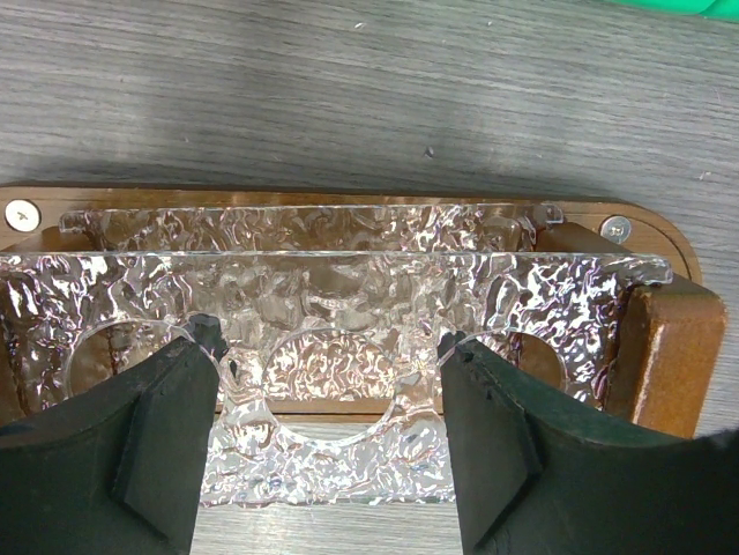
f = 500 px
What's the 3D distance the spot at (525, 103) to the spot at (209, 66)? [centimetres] 12.2 centimetres
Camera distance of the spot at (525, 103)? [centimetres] 19.9 centimetres
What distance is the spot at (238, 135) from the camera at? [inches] 7.6 inches
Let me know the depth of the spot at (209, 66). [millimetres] 182 millimetres
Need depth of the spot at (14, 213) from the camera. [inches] 6.6 inches
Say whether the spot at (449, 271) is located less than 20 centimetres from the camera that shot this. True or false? true
